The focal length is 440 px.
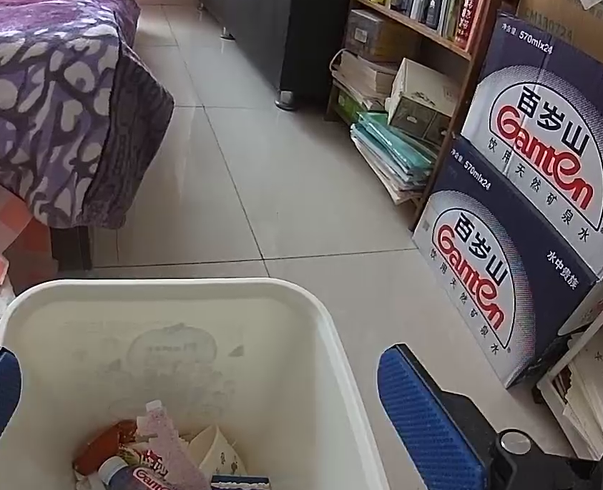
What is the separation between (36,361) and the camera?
0.891 feet

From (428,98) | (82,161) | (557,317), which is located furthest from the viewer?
(428,98)

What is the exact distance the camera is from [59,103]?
15.75 inches

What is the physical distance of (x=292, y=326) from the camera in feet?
1.09

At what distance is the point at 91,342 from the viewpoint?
0.30 meters

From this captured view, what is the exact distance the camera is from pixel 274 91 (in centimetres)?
132.7

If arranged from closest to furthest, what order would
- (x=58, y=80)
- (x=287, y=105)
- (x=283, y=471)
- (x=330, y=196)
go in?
(x=283, y=471) → (x=58, y=80) → (x=330, y=196) → (x=287, y=105)

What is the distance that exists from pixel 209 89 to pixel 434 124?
0.72 metres

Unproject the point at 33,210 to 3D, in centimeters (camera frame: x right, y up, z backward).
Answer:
(-29.5, 3.8, -42.4)

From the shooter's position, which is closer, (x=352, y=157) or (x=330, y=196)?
(x=330, y=196)

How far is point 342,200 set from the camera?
931mm

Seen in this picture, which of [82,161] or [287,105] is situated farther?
[287,105]

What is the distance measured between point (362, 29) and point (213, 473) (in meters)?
0.99

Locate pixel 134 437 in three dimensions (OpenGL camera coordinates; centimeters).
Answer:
(-16.1, -20.0, -39.7)

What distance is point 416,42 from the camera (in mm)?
1001

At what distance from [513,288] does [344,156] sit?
0.58m

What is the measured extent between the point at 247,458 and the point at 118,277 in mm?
349

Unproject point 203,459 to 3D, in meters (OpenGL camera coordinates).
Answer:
(-0.089, -0.217, -0.400)

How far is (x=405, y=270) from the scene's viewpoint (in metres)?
0.80

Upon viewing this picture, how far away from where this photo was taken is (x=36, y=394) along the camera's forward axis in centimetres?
27.4

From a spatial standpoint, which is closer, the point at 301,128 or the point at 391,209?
the point at 391,209

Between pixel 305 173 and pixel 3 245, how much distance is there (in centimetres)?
67.6

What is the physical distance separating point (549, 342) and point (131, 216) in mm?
721
